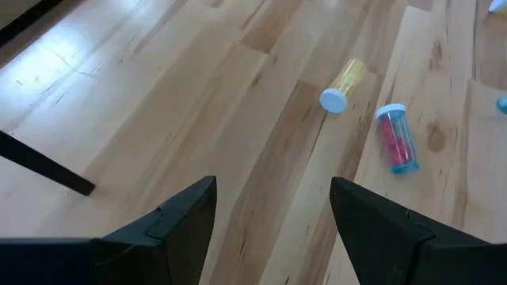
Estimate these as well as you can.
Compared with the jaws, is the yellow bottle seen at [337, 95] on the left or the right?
right
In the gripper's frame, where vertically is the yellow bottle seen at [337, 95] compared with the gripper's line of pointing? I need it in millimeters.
16 up
